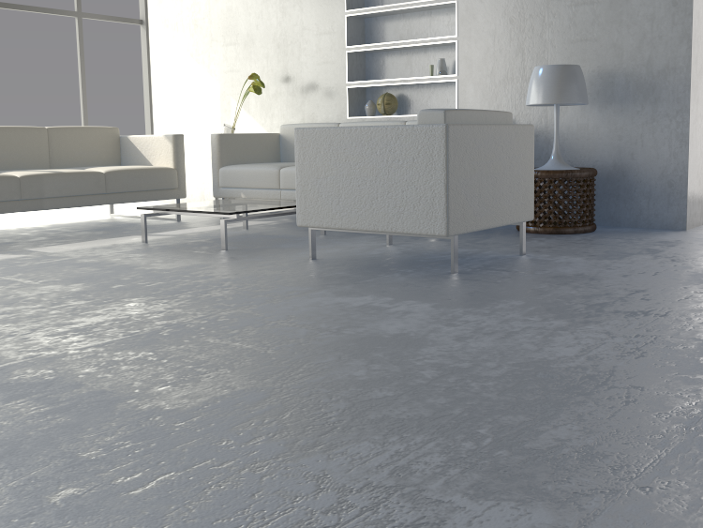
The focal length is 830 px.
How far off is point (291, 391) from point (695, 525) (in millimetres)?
906

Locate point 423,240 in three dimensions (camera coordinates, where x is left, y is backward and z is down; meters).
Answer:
(-0.38, -4.40, -0.12)

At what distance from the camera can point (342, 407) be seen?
1704mm

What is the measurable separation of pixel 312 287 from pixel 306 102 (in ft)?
11.2

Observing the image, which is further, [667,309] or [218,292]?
[218,292]

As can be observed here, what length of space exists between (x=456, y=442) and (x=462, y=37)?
14.0ft

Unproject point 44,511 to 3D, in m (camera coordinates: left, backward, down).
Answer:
(0.46, -1.27, 0.37)

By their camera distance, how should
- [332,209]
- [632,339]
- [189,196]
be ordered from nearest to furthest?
1. [632,339]
2. [332,209]
3. [189,196]

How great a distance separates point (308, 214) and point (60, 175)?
208cm

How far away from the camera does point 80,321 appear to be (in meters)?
2.59

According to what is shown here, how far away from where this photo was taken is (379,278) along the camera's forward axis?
3.25 metres

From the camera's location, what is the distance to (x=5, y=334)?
244cm

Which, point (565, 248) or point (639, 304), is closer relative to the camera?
point (639, 304)

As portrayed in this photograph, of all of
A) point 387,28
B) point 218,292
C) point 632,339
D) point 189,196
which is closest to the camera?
point 632,339

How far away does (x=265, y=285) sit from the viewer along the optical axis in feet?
10.3

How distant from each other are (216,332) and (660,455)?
1.35 meters

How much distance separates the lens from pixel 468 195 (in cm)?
332

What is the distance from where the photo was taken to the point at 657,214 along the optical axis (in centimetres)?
470

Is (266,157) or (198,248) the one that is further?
(266,157)

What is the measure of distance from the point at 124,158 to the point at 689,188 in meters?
3.83

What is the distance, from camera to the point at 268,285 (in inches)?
124

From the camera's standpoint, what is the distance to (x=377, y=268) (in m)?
3.48

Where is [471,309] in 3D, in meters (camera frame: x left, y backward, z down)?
(-0.38, -2.62, 0.14)
